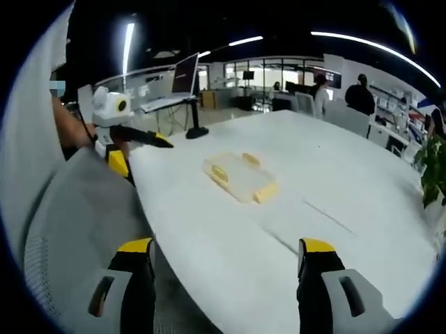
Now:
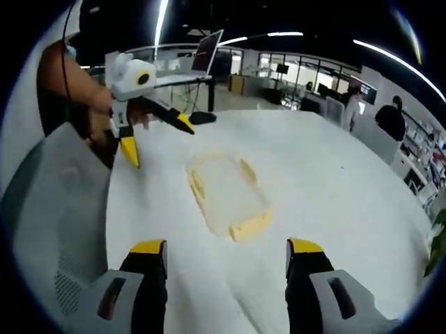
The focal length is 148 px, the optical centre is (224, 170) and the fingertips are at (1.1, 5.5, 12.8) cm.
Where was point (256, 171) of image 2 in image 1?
[259, 159]
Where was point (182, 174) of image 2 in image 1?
[200, 172]
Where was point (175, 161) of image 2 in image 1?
[191, 165]
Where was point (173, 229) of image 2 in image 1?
[210, 206]
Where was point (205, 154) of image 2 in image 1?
[213, 156]
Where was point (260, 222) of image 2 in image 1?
[273, 189]
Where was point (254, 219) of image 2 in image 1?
[269, 187]
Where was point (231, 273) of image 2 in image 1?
[261, 220]
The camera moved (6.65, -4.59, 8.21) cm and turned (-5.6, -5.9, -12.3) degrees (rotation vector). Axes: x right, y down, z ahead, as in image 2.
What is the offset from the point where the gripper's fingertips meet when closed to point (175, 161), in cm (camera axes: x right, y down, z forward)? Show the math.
Same point in image 1: (191, 165)
Lens distortion: small
Corrected for the turn = (191, 165) rotated by (5.6, 5.9, 12.3) degrees = (210, 145)
Parallax in x = 210 - 175 = 35 px
Pixels from centre = 210 - 224 = -14 px
Depth = (focal length · move right - pixels from centre · move ahead) / parallax = (148 · 6.65 - (-14) · 8.21) / 35 = (984.2 - (-114.94)) / 35 = 1099.14 / 35 = 31.4 cm
Right of the camera ≈ -10.9 cm
Down from the camera ≈ -2.1 cm
From the fingertips = (right, down, depth) - fingertips = (-10.9, -2.1, 31.4) - (1.1, 5.5, 12.8) = (-12.0, -7.6, 18.6) cm
Is that point where the fingertips would close? no
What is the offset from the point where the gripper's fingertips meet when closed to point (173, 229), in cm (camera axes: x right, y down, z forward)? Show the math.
Same point in image 1: (210, 206)
Lens distortion: too large to triangulate
Depth ≈ 19.0 cm
Right of the camera ≈ -7.2 cm
Down from the camera ≈ 8.3 cm
From the fingertips = (right, down, depth) - fingertips = (-7.2, 8.3, 19.0) - (1.1, 5.5, 12.8) = (-8.3, 2.8, 6.2) cm
Is that point where the fingertips would close? no
